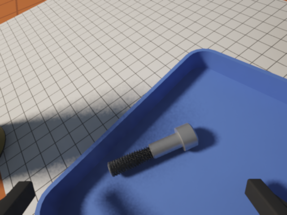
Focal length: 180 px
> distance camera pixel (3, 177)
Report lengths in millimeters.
136 mm
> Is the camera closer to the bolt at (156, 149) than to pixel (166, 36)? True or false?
True
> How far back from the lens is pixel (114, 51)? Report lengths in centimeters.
19.2 cm
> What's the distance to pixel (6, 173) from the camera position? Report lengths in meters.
0.138 m
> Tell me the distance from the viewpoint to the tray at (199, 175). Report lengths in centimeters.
11.0 cm
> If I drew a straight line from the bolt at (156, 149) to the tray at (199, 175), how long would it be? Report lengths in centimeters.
3.0 cm
